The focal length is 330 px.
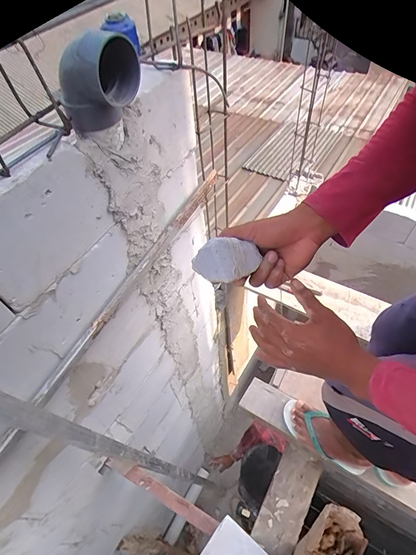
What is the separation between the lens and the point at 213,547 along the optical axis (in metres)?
0.86

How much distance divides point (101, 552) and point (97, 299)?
4.170ft

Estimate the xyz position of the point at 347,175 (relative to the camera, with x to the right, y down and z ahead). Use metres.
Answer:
(0.179, -0.131, 0.425)

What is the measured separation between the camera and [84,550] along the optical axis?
121.3 centimetres

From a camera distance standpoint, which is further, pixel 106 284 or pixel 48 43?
pixel 106 284

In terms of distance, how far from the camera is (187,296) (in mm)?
1153

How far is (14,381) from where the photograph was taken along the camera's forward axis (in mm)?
616

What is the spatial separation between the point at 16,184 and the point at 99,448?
671mm

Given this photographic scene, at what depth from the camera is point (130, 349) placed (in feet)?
3.11

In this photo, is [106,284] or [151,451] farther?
[151,451]

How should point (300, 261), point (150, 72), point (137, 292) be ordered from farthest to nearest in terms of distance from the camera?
point (137, 292)
point (150, 72)
point (300, 261)

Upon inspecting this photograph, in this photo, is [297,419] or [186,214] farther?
[297,419]

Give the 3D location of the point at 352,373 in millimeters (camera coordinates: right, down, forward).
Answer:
(175, 117, 402)

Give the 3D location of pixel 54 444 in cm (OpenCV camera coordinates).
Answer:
(-37.1, 40.3, 80.0)

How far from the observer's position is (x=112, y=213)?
0.67 m

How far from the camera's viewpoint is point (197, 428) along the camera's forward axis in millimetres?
2014

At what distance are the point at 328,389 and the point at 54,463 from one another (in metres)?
0.70

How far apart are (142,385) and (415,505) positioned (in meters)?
0.85

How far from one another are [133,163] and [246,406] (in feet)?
2.71

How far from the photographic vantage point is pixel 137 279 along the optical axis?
803mm

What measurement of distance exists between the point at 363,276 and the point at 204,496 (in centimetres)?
197.0

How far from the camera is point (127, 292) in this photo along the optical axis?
31.06 inches

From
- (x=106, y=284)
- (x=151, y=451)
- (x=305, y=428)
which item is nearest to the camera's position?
(x=106, y=284)
